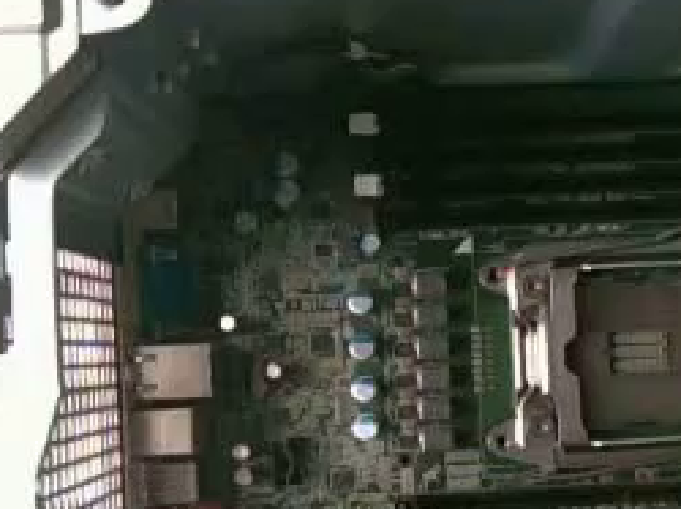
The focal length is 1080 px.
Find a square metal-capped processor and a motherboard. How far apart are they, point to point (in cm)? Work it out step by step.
Square metal-capped processor: pixel (638, 336), depth ≈ 36.1 cm
Motherboard: pixel (578, 366), depth ≈ 36.0 cm
Difference in the image plane ≈ 2.3 cm
Depth difference = 36.1 - 36.0 = 0.1 cm
Total distance = sqrt(difference in the image plane^2 + depth difference^2) = sqrt(2.3^2 + 0.1^2) = 2.3 cm
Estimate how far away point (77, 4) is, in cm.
21.4
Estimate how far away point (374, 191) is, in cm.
34.4
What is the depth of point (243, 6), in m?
0.272
